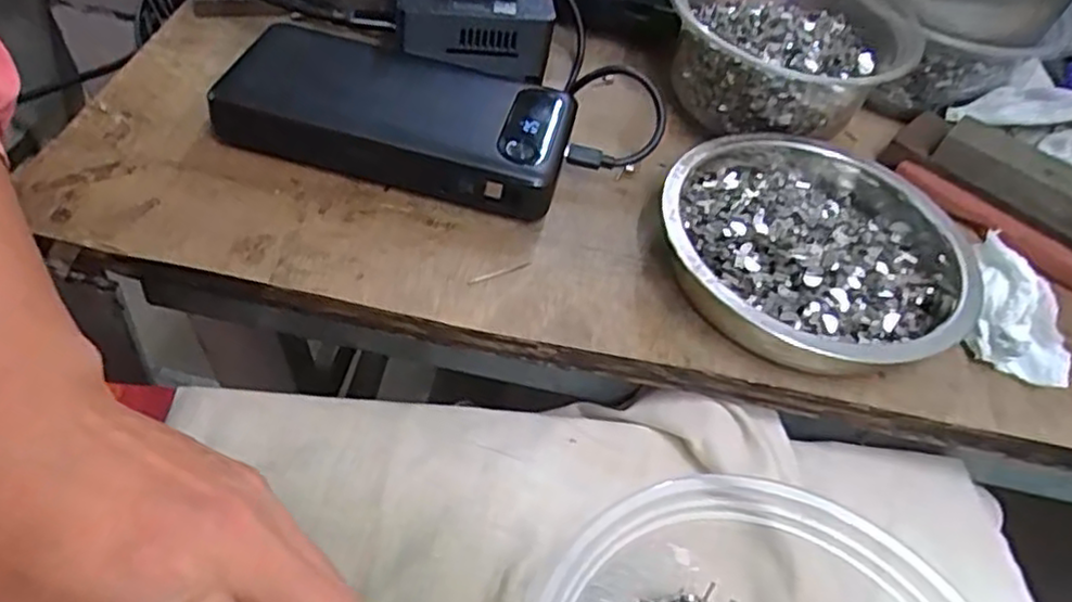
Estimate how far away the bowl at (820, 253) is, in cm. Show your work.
Edges: (660, 202), (978, 319)
True size ≈ 13.9 cm
Size in the image = √((978 - 660)² + (319 - 202)²) = 339 px
Focal length ≈ 750 px
Depth = focal length · true size / size in the image = 750 · 13.9 / 339 = 30.8 cm
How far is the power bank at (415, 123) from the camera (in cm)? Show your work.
Edges: (219, 78), (563, 165)
True size ≈ 16.2 cm
Size in the image = √((563 - 219)² + (165 - 78)²) = 355 px
Depth = focal length · true size / size in the image = 750 · 16.2 / 355 = 34.2 cm
